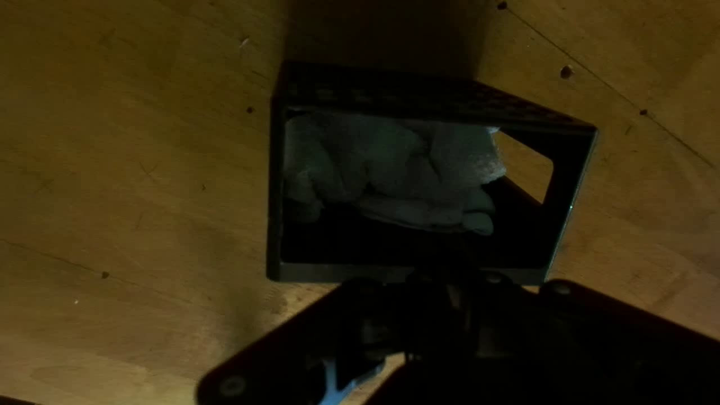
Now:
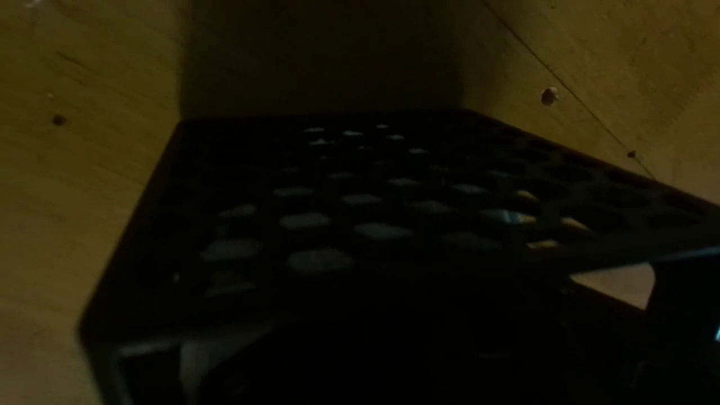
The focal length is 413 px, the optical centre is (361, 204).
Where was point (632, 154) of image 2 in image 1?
[644, 112]
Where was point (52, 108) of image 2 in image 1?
[247, 103]
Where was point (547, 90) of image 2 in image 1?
[564, 67]
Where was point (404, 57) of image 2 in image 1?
[455, 54]
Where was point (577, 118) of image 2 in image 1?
[592, 87]
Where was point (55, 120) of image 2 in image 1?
[248, 110]
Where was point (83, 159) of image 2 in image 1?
[261, 132]
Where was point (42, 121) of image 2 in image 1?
[241, 111]
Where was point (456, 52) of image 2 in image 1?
[492, 47]
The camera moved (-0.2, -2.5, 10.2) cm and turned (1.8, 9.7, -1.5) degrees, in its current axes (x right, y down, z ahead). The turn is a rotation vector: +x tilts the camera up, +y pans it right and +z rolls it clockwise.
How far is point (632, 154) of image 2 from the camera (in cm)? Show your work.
Same point in image 1: (644, 112)
Lens distortion: small
With the camera's turn undone = (644, 112) rotated by (-1.8, -9.7, 1.5) degrees = (552, 139)
Disparity in x = 552 - 632 = -80 px
Pixels from centre = 552 - 361 = 191 px
Depth = (focal length · move right - pixels from centre · move ahead) / disparity = (413 · (-0.2) - 191 · 10.2) / (-80) = (-82.6 - 1948.2) / (-80) = -2030.8 / (-80) = 25.4 cm
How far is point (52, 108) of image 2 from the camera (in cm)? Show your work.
Same point in image 1: (247, 103)
Lens distortion: small
With the camera's turn undone = (247, 103) rotated by (-1.8, -9.7, 1.5) degrees = (171, 107)
Disparity in x = 171 - 52 = 119 px
Pixels from centre = 171 - 361 = -190 px
Depth = (focal length · move right - pixels from centre · move ahead) / disparity = (413 · (-0.2) - (-190) · 10.2) / 119 = (-82.6 - (-1938)) / 119 = 1855.4 / 119 = 15.6 cm
